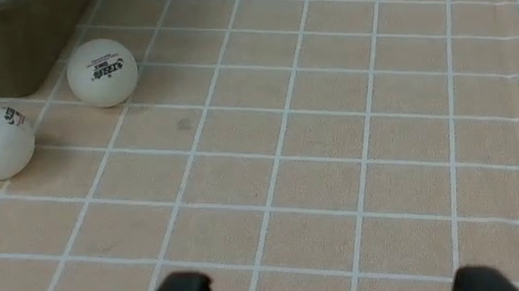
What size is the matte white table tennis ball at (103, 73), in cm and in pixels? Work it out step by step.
True size ~ 3.9 cm
Opposite edges: (67, 73), (138, 73)
Size in the image = 138 - 67 = 71 px
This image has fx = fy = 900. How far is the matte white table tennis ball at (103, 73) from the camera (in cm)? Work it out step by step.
Distance = focal length * true size / size in the image = 900 * 3.9 / 71 = 49.4 cm
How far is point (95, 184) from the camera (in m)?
0.488
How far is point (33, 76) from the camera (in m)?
0.540
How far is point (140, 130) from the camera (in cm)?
52.0
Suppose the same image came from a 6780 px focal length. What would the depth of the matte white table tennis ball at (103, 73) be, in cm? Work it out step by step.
Distance = focal length * true size / size in the image = 6780 * 3.9 / 71 = 372.4 cm
